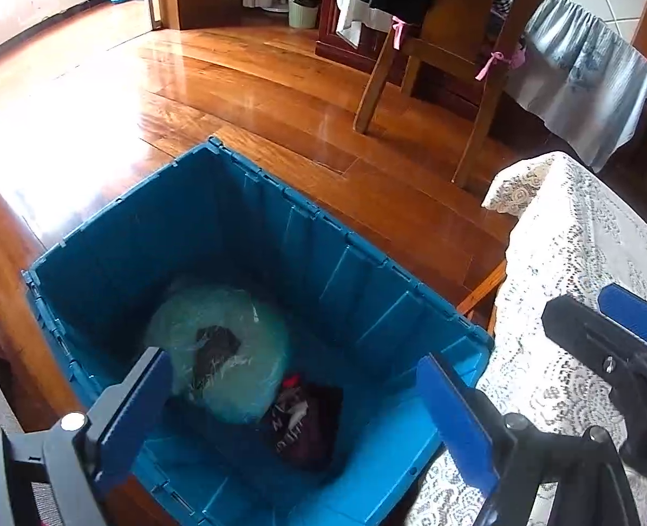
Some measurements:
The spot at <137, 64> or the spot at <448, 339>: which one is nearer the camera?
the spot at <448, 339>

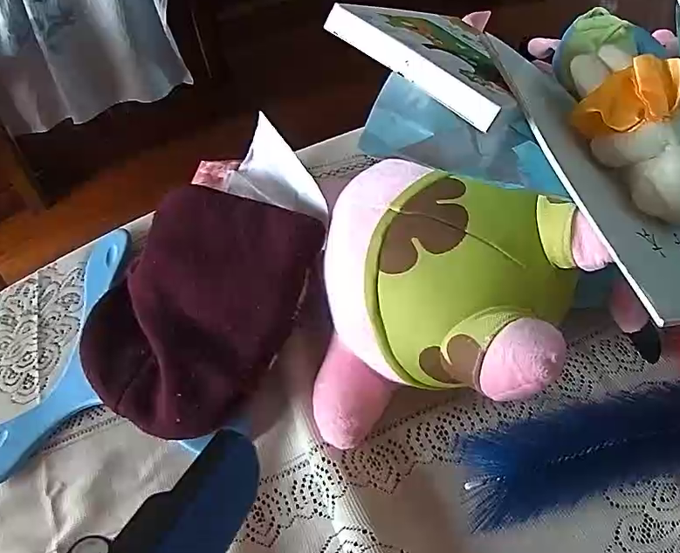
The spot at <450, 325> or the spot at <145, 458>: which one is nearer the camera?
the spot at <450, 325>

